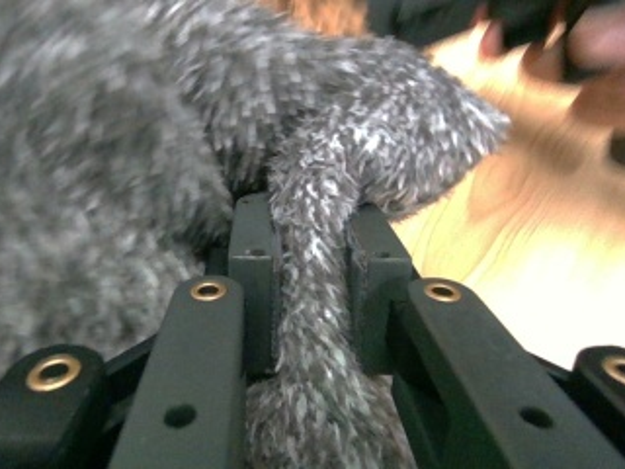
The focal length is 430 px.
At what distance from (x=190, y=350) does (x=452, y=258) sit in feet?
0.464

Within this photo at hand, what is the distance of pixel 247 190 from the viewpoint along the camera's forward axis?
0.114 m

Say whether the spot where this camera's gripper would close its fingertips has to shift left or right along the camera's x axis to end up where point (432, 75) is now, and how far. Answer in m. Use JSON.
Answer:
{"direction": "right", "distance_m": 0.036}

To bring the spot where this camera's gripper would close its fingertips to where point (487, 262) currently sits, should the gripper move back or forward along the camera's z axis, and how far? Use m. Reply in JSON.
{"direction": "forward", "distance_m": 0.075}

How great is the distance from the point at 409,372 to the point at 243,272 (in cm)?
3.5

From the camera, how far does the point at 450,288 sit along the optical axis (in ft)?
0.262

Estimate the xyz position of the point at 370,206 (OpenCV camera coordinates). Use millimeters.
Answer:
(14, -7, 105)

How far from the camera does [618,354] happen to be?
65mm

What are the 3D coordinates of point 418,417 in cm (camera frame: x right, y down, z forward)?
(1.7, 2.9, 6.9)

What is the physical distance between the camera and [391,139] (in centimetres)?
10.4

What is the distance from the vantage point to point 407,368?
3.00 inches

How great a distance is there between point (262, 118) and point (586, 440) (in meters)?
0.088

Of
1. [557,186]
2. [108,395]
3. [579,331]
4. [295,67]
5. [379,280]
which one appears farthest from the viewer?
[557,186]

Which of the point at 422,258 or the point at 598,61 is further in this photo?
the point at 422,258

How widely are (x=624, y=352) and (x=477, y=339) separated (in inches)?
0.82

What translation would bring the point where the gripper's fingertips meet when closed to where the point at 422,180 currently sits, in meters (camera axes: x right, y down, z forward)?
(0.033, -0.009, 0.003)

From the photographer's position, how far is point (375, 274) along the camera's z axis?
82 millimetres

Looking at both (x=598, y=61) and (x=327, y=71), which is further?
(x=598, y=61)

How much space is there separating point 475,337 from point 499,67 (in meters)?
0.224

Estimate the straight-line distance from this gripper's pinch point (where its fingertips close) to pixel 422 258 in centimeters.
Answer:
8.6

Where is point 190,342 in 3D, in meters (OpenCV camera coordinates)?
(-0.018, 0.016, 0.061)

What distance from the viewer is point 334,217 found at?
94mm

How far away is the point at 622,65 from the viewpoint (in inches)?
5.64

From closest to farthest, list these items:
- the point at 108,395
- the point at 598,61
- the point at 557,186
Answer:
the point at 108,395 < the point at 598,61 < the point at 557,186

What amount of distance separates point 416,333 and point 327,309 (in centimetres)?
2.1

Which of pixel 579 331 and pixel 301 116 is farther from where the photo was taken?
pixel 579 331

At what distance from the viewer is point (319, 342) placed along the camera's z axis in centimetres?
8.3
